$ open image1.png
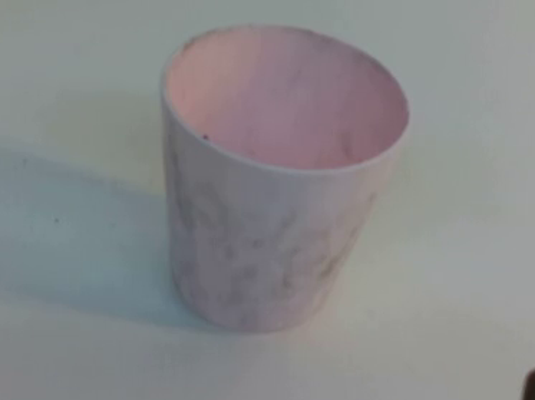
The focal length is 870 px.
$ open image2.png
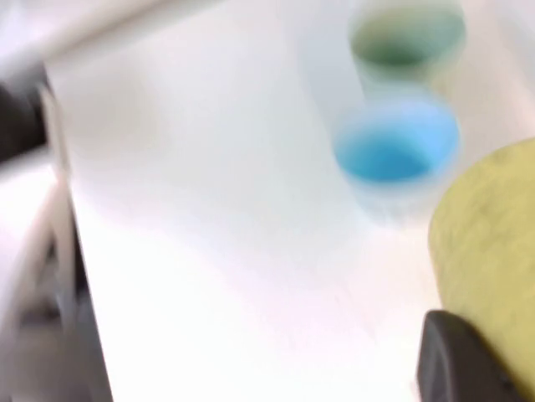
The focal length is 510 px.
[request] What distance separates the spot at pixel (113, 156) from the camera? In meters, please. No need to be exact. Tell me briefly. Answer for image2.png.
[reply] Close to 0.48 m.
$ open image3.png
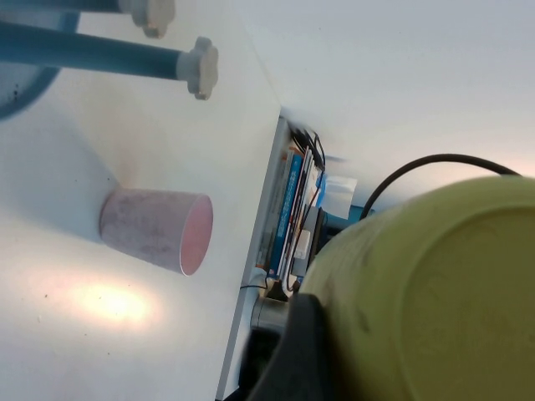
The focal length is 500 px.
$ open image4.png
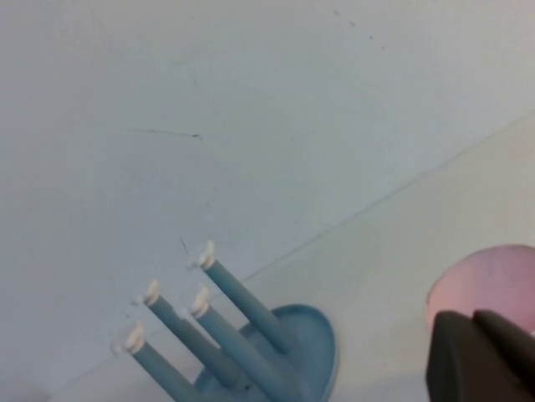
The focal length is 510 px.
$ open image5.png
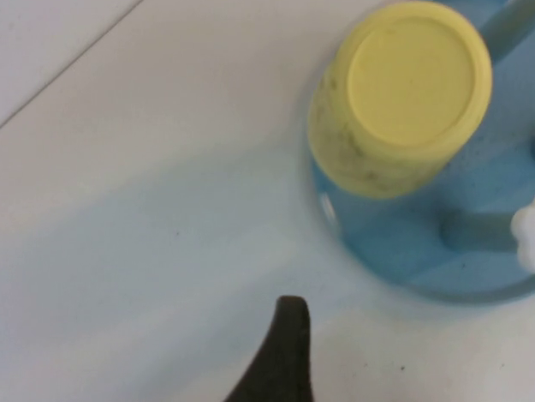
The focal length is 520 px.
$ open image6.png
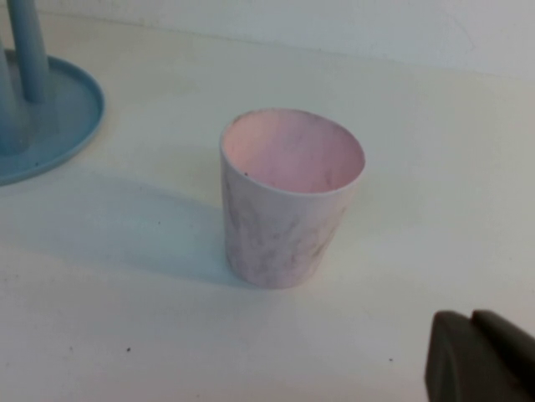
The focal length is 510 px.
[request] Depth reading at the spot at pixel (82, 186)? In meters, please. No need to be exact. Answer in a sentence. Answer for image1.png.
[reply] Its depth is about 0.35 m.
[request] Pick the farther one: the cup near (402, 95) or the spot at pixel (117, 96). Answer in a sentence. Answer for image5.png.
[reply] That would be the spot at pixel (117, 96).
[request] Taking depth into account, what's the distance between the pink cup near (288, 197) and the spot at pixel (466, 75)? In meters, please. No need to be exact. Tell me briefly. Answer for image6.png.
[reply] Best guess: 0.43 m.
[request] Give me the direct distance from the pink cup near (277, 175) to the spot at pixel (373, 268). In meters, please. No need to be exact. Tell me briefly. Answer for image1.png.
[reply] About 0.11 m.
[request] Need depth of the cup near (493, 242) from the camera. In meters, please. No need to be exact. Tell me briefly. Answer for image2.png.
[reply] 0.10 m, roughly.
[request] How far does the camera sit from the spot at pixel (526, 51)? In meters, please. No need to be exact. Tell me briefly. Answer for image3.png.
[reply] Looks like 0.62 m.
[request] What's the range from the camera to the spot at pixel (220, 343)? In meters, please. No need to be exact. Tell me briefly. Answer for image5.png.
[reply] 0.34 m or so.
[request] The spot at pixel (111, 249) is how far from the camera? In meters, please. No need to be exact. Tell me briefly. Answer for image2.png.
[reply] 0.44 m.
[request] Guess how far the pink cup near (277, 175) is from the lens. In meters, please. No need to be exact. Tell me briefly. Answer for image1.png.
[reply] Looks like 0.24 m.
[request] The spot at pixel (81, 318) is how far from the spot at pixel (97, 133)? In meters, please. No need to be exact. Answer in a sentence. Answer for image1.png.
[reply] It comes to 0.11 m.
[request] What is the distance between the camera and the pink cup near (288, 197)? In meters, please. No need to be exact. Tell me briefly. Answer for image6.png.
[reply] Maybe 0.24 m.
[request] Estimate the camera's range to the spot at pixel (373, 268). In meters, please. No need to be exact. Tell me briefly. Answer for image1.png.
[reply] Estimated at 0.34 m.
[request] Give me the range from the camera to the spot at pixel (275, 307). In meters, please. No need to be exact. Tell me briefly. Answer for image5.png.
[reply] About 0.34 m.
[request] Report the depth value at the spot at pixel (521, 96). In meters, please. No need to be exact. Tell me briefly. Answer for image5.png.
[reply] 0.32 m, roughly.
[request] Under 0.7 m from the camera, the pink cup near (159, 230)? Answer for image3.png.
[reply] yes
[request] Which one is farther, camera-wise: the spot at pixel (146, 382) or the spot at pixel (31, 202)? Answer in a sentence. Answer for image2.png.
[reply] The spot at pixel (31, 202) is deeper.
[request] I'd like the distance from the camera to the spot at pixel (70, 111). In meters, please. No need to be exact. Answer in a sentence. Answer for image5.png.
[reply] That's 0.36 m.
